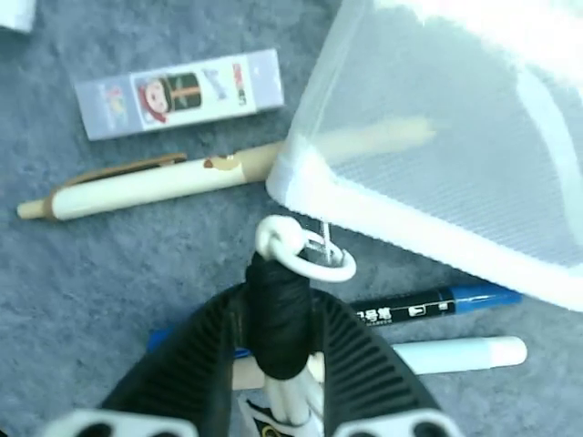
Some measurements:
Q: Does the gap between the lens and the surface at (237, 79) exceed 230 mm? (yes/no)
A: No.
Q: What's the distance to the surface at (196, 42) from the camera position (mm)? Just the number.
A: 131
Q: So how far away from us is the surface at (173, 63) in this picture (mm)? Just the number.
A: 133
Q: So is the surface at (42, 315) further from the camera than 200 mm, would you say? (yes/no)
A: No.
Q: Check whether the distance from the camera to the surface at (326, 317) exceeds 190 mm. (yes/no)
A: No.
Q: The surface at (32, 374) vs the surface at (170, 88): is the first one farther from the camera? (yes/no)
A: Yes.
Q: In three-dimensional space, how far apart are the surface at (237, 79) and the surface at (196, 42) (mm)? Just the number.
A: 24
